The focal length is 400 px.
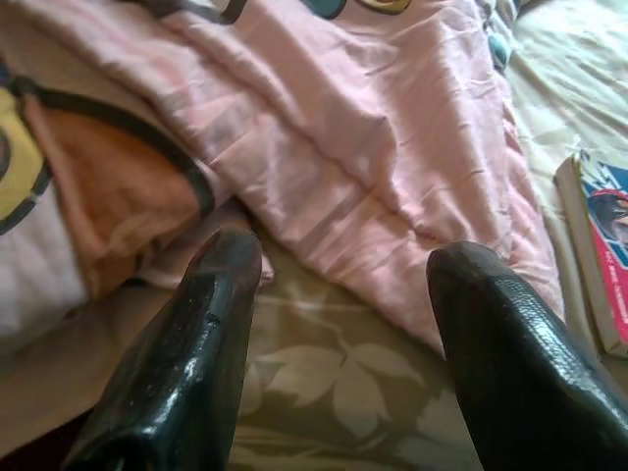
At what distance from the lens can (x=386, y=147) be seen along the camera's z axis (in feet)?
0.77

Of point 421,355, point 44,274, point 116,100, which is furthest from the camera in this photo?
point 421,355

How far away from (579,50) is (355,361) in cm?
44.1

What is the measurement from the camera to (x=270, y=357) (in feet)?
0.73

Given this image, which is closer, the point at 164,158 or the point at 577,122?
the point at 164,158

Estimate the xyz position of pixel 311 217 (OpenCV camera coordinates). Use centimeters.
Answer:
(0.0, -1.1, 22.4)

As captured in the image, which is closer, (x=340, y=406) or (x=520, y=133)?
(x=340, y=406)

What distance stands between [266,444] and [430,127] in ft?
0.77

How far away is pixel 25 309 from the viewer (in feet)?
0.51

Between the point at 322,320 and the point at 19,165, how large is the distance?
15.8 cm

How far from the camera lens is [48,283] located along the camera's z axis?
15.9 centimetres

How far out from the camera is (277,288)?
0.23m

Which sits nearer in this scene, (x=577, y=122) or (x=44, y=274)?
(x=44, y=274)

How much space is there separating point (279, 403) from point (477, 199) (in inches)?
6.38

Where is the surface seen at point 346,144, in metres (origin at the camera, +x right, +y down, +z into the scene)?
(0.021, -0.053, 0.228)

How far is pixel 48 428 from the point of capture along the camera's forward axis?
0.676ft

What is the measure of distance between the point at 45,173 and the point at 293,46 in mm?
145

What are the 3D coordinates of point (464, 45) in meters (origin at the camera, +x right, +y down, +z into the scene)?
(0.110, -0.137, 0.278)

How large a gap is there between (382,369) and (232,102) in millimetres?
165

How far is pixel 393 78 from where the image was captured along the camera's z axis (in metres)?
0.28

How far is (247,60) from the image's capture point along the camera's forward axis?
0.21 metres

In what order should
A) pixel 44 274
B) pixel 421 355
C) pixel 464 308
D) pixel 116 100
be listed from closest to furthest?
1. pixel 464 308
2. pixel 44 274
3. pixel 116 100
4. pixel 421 355

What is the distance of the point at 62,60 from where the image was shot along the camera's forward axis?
0.17 m
